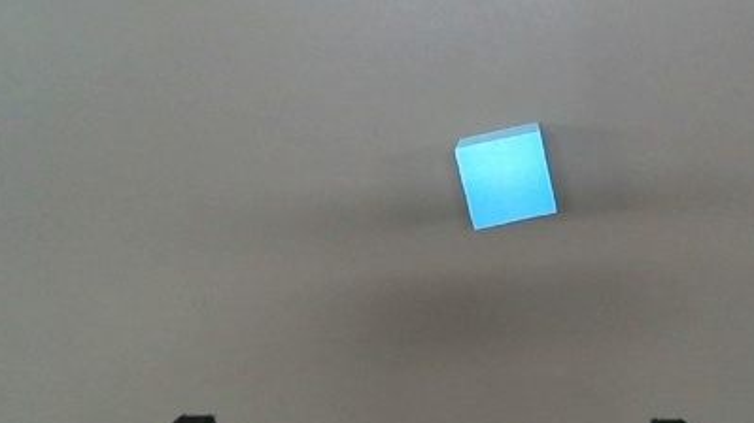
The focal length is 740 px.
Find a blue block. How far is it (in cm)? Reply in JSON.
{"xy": [503, 163], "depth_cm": 54.0}
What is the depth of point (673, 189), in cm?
56.5
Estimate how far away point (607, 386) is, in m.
0.593
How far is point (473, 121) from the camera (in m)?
0.560
